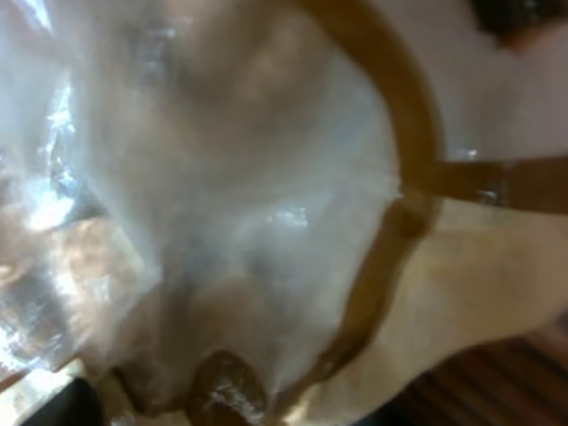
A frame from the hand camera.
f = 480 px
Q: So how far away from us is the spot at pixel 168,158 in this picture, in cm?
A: 9.2 cm
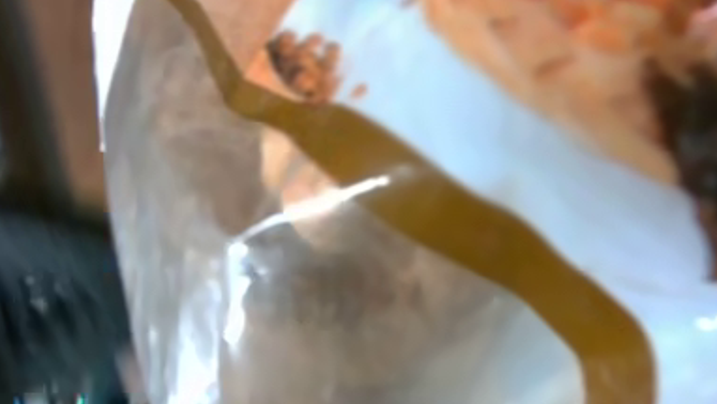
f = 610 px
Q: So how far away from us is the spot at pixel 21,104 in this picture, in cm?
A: 46.9 cm
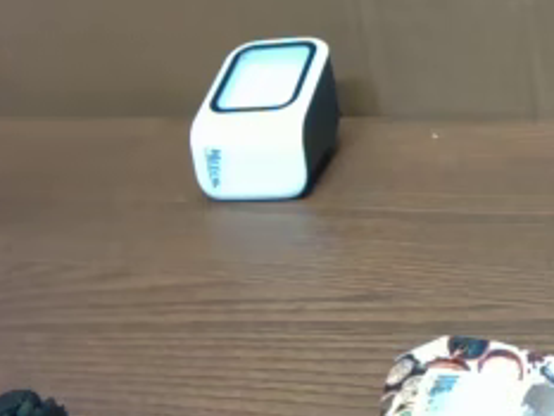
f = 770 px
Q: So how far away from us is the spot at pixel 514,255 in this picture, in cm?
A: 45.5 cm
